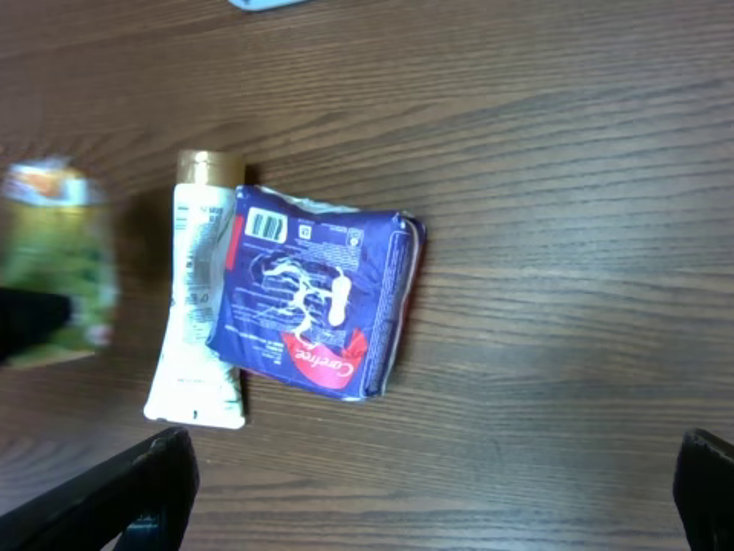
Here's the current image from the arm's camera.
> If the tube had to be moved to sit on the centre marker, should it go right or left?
Right
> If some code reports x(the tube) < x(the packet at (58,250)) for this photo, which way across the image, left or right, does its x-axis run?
Left
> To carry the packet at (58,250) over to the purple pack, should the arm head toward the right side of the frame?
Yes
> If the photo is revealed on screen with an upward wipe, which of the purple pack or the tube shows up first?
The tube
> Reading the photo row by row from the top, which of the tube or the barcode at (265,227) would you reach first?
The barcode
